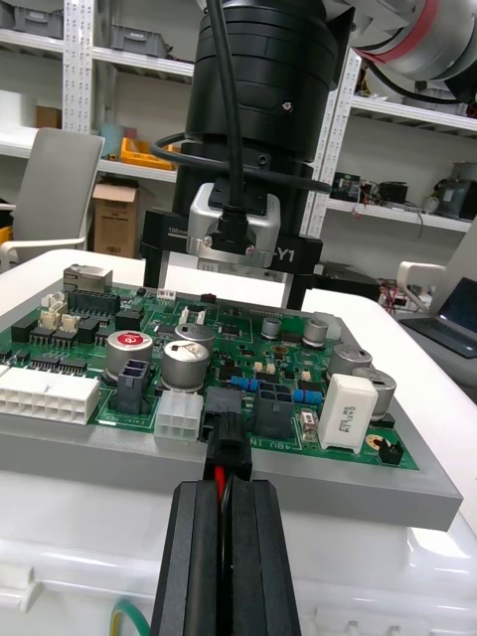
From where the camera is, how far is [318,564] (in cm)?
13.6

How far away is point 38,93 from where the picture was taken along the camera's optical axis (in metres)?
2.233

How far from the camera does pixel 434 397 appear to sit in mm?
500

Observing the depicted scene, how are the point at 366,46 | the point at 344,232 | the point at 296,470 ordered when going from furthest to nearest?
the point at 344,232 > the point at 366,46 > the point at 296,470

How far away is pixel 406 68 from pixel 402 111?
7.426 ft

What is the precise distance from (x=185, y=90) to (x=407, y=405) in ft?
8.146

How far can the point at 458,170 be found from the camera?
2.548 meters

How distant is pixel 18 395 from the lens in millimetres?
125

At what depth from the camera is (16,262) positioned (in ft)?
3.200

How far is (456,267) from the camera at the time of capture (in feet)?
5.380

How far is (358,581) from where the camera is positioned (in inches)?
5.44

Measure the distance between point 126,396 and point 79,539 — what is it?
0.176 feet

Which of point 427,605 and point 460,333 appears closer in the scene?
point 427,605

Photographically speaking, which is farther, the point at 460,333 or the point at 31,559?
the point at 460,333

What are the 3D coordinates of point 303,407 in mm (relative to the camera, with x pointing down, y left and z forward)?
(37, -28, 158)

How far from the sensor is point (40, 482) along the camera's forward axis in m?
0.132

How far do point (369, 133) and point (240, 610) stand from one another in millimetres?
2962

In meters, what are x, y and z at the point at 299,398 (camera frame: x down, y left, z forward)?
(0.034, -0.026, 0.160)

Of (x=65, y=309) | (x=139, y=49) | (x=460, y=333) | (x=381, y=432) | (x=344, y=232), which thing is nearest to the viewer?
(x=381, y=432)

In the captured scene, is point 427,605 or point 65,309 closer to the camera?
point 427,605

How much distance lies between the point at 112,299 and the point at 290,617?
0.584ft

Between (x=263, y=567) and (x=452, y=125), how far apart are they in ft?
9.087

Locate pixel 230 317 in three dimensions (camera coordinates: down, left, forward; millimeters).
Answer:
(1, 3, 243)
